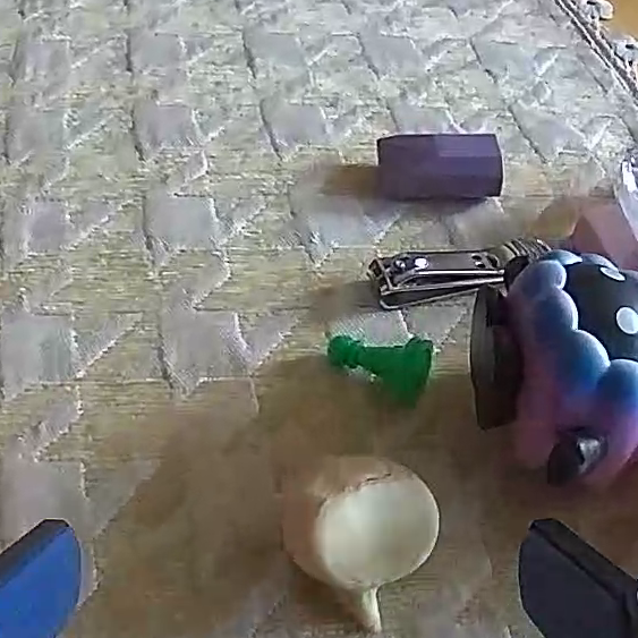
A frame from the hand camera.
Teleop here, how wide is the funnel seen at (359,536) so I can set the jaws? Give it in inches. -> 1.2
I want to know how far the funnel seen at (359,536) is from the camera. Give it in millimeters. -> 162
